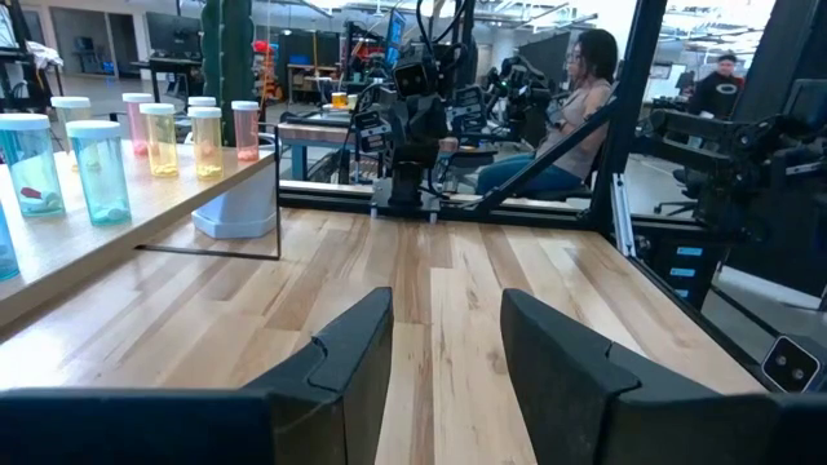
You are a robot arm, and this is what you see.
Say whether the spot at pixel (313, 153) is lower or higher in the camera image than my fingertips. higher
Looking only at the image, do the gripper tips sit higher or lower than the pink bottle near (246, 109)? lower
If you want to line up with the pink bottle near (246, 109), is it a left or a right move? left
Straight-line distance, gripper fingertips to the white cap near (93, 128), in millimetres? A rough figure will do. ~255 mm
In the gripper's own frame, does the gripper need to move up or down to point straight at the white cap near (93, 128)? up
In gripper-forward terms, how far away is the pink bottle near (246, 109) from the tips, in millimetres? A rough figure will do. ~362 mm
